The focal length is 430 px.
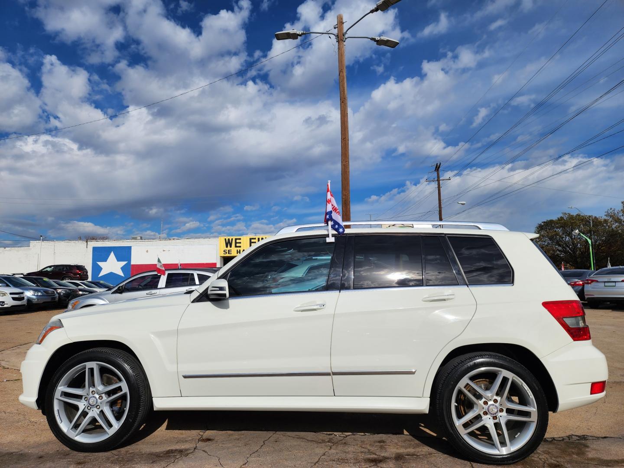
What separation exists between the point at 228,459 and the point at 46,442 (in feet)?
5.60

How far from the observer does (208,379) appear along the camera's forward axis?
11.1 ft

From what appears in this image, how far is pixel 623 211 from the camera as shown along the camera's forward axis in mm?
51875

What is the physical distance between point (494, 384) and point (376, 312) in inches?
40.3

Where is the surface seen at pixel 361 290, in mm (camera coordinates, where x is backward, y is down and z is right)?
(-3422, 455, 393)

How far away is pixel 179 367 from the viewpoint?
3.42 meters

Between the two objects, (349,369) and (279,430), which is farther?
(279,430)

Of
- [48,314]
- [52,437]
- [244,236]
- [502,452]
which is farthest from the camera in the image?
[244,236]

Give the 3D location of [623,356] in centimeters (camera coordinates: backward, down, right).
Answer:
(-675, 193, 491)

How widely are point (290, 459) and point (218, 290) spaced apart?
1.40m

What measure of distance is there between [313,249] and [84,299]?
9.36 m

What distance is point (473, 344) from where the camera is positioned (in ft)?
10.8

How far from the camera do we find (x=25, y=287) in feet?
56.4

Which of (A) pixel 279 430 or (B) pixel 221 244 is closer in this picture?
(A) pixel 279 430

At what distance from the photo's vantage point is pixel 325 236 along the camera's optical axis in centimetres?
374

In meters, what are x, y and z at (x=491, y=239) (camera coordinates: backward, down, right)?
(-3.66, 0.05, 1.53)

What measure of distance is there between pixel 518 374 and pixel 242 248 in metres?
36.0

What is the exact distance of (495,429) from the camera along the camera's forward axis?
10.6 feet

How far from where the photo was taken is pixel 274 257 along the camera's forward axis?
371 cm

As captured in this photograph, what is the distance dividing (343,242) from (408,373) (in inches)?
46.2

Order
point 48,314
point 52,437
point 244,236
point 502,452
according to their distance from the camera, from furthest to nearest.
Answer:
point 244,236 > point 48,314 > point 52,437 > point 502,452

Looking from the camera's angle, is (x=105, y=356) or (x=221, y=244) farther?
(x=221, y=244)

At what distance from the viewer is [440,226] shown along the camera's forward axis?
4184 mm
